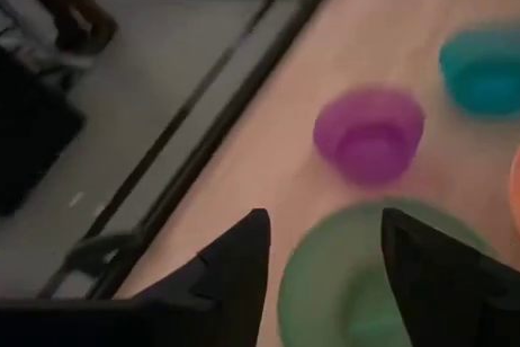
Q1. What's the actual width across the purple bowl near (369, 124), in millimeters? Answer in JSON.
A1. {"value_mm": 116}

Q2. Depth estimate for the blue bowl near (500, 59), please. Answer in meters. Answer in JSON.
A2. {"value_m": 0.436}

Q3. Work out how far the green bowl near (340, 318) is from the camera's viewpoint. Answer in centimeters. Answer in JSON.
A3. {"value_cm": 30.6}

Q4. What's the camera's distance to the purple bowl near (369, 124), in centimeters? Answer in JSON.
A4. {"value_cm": 44.5}

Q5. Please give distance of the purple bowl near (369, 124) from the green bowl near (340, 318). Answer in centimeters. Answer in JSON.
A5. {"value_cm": 23.1}

